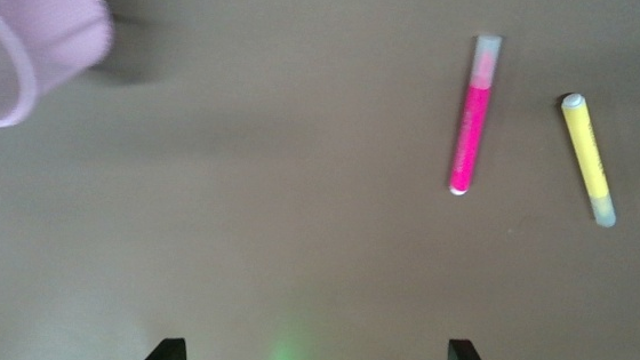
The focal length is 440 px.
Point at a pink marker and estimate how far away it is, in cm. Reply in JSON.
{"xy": [487, 45], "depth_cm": 31.3}
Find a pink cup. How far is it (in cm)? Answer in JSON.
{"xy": [42, 17], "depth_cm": 26.5}
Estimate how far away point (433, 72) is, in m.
0.333
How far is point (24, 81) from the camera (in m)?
0.258
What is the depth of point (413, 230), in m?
0.421
